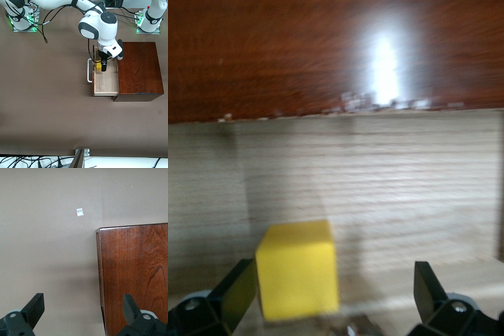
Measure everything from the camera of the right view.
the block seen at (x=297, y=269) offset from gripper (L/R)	Left by 0.024m.
